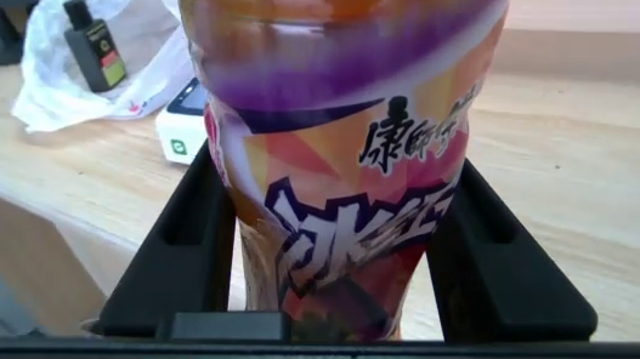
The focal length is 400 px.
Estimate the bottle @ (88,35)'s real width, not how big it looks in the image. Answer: 60 mm
